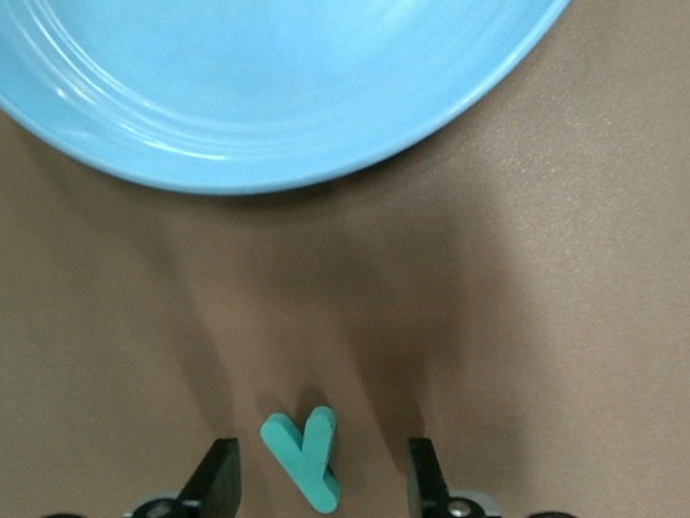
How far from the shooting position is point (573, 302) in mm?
142

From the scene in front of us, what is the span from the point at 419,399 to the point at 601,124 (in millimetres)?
95

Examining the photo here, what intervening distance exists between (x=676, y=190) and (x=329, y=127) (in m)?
0.096

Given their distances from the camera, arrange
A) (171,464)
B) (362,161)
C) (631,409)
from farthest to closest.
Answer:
(171,464)
(631,409)
(362,161)

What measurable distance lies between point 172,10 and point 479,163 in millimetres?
100

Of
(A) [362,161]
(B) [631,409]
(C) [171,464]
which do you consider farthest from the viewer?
(C) [171,464]

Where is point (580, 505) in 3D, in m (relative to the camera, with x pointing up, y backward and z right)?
(-0.076, -0.148, 0.072)

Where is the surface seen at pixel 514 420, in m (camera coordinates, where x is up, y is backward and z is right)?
(-0.049, -0.148, 0.052)

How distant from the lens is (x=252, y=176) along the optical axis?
5.07 inches

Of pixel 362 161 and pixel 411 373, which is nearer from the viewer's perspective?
pixel 362 161

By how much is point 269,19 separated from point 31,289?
0.120 meters

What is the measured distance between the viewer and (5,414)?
18.0cm

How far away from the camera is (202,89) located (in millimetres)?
149

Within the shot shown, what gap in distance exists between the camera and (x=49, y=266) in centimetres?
17.0

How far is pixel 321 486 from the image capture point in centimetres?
15.5

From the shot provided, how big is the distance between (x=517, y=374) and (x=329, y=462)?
6.6 centimetres

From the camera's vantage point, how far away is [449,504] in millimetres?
113

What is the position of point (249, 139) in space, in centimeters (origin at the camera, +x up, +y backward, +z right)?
(3.4, -14.2, -2.7)

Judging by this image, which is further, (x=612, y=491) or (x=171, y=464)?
(x=171, y=464)

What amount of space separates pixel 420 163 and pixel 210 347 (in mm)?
89

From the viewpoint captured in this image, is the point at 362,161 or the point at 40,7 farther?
the point at 40,7

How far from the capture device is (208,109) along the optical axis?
14.9cm

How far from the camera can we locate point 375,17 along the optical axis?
138mm
